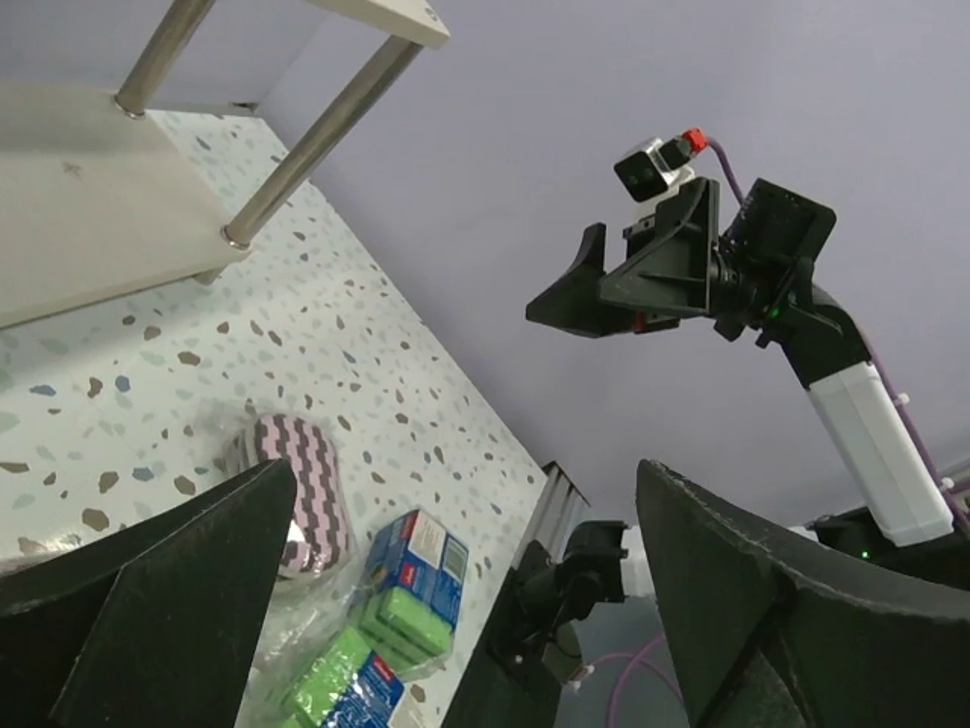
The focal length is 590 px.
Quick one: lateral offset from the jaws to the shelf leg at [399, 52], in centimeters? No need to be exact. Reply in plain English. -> The side offset from the fingertips to the shelf leg at [399, 52] works out to 6 cm to the left.
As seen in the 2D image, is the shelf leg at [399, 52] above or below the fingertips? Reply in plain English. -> The shelf leg at [399, 52] appears above the fingertips in the 2D image.
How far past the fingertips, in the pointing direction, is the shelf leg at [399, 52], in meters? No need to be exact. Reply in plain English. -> Measured along the approach axis, the fingertips are short of the shelf leg at [399, 52] by 0.42 m.
